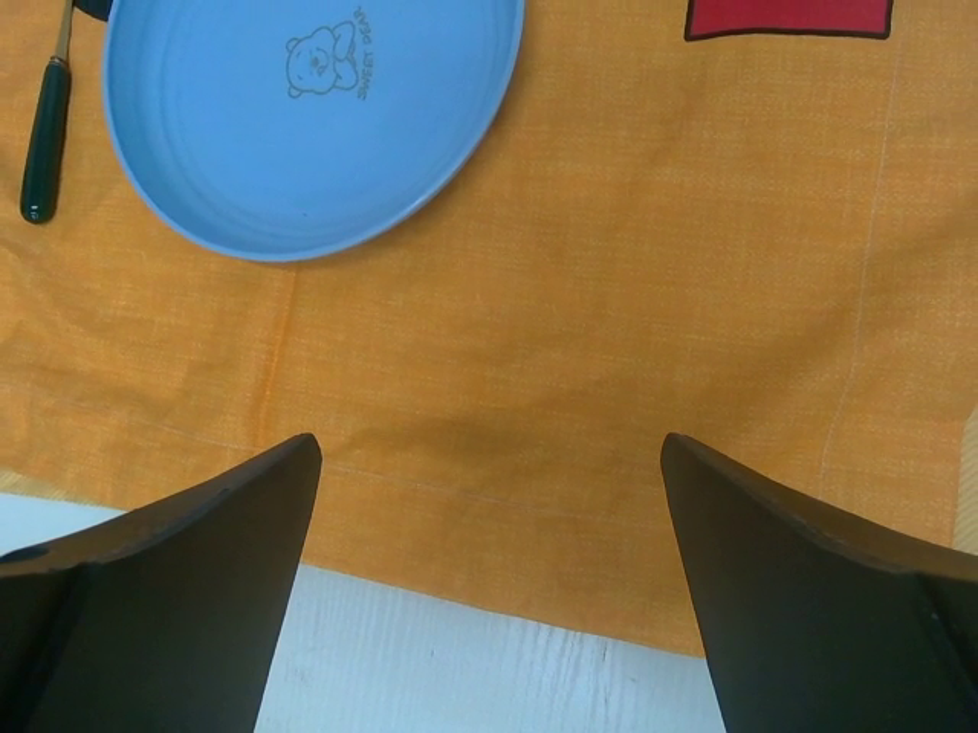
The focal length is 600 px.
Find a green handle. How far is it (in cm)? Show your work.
Pixel: (42, 168)
Edges: (35, 221), (58, 58)
Apparent size = √((58 − 35)² + (221 − 58)²) = 165 px
True size ≈ 8.8 cm
Distance = focal length × true size ÷ apparent size = 600 × 8.8 ÷ 165 = 32.0 cm
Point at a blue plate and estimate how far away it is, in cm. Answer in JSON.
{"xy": [283, 129], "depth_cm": 27.7}
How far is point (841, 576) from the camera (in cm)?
7.3
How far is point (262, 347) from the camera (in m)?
0.273
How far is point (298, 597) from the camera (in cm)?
26.6
